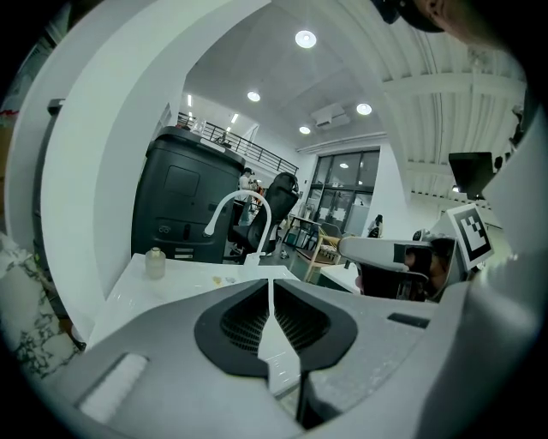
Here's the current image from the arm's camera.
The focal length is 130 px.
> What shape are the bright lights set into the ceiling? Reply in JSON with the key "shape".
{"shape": "round"}
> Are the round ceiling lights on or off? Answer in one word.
On
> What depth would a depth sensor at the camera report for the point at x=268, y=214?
0.49 meters
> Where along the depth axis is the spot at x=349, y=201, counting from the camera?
4.89 meters
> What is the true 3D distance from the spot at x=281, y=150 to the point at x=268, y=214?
6.70 meters
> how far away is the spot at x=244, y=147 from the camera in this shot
5.27 meters
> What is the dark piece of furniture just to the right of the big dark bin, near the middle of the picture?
It is a black office chair.
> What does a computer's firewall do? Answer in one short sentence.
It monitors network traffic and blocks connections that its rules don't allow.
